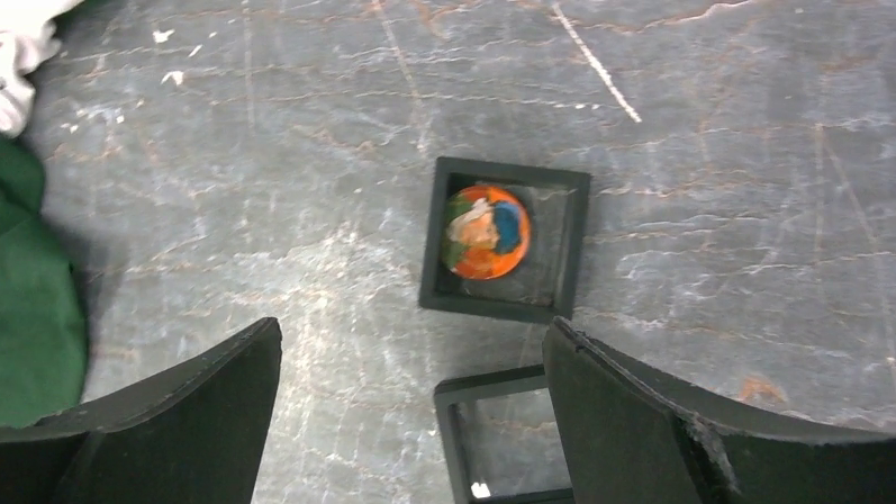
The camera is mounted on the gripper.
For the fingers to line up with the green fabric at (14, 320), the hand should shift 9in to the left.
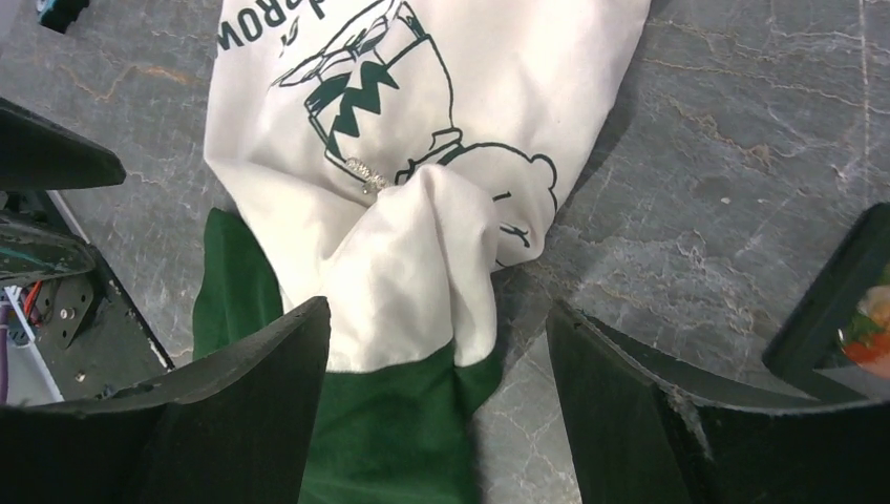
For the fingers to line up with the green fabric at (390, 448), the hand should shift 1in to the left.
